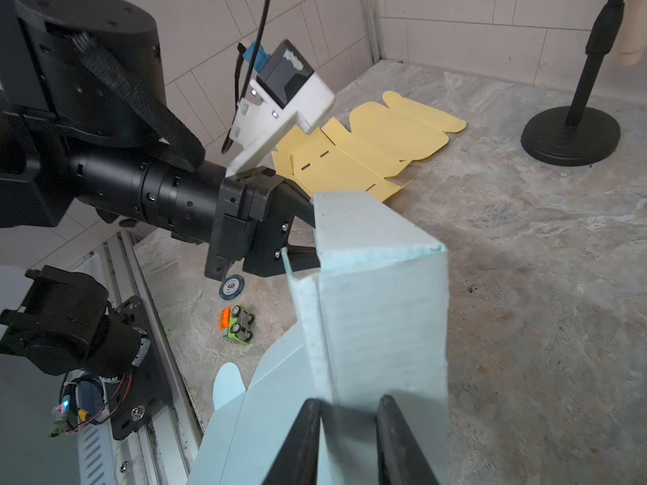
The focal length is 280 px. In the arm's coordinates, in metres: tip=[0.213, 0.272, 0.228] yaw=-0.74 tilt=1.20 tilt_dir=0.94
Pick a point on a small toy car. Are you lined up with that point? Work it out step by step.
Small toy car: pixel (235, 318)
Where the gripper would land if it went straight down: (339, 414)
Offset right in the picture ≈ -0.190 m
Offset up in the picture ≈ 0.154 m
Picture right, in the arm's axes = (cos(yaw), sin(yaw)) = (cos(-0.74), sin(-0.74)) = (0.738, -0.674)
Picture up, in the arm's axes = (-sin(yaw), cos(yaw)) = (0.674, 0.738)
Move = offset right × picture right + offset up × picture up = -0.190 × (0.738, -0.674) + 0.154 × (0.674, 0.738) = (-0.036, 0.242) m
New position = tip + move = (0.213, 0.272) + (-0.036, 0.242) = (0.177, 0.514) m
Distance to move = √((-0.036)² + 0.242²) = 0.245 m
Lined up (within 0.02 m)? 0.245 ≥ 0.02, so no
